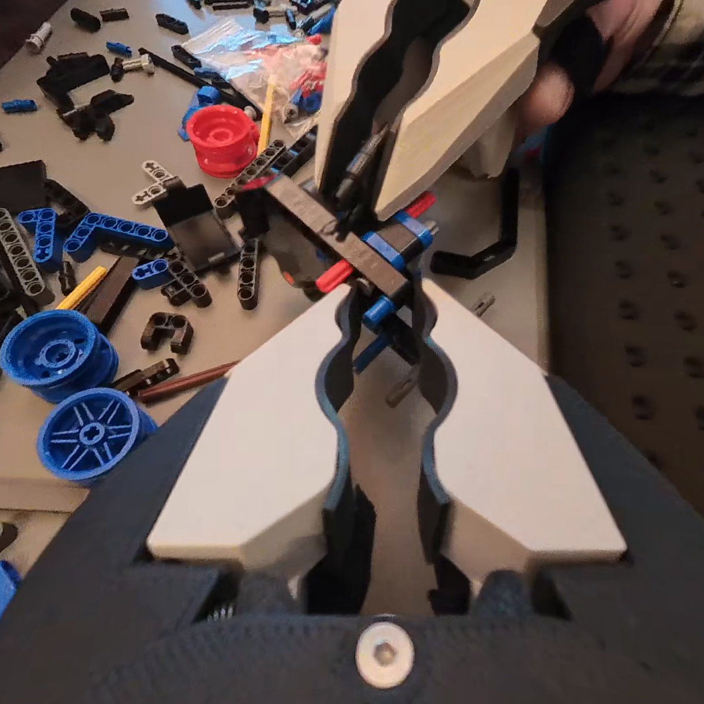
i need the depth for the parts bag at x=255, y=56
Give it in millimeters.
That's 268 mm.

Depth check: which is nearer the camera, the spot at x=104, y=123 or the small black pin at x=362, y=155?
The small black pin at x=362, y=155 is closer.

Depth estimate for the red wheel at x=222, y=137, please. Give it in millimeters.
Looks like 236 mm.

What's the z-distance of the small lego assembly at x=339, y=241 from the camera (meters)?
Maybe 0.130 m.

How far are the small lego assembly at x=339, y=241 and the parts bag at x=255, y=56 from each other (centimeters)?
Just about 20.5 cm.

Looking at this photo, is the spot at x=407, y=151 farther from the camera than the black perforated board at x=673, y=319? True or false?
False

